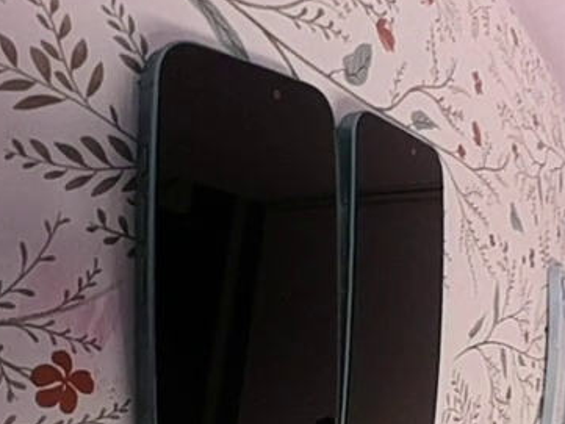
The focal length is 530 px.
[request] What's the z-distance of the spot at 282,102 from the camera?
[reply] 6.2 inches.
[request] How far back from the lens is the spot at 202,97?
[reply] 5.3 inches.
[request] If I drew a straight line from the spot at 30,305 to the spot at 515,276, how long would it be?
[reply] 12.5 inches.
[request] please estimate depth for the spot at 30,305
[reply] 4.1 inches.
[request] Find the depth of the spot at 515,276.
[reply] 13.3 inches.
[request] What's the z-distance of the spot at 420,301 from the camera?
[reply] 8.3 inches.
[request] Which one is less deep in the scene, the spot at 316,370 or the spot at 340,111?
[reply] The spot at 316,370.
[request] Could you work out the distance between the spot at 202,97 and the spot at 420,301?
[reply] 4.9 inches.
